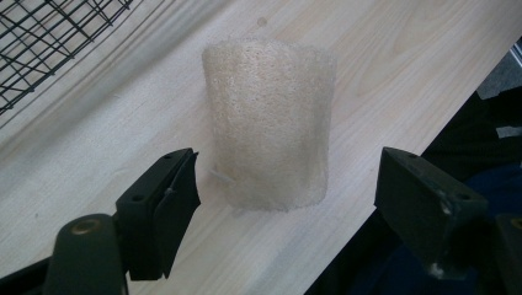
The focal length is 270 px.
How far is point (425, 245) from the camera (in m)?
0.075
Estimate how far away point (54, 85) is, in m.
0.144
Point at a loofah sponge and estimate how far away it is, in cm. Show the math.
Location: (271, 76)
Endpoints: (269, 41), (269, 209)
Size in the image = 209 - 41 = 168 px
Actual size ≈ 7.2 cm
Depth = focal length · actual size / size in the image = 270 · 7.2 / 168 = 11.6 cm
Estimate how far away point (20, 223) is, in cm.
14.5
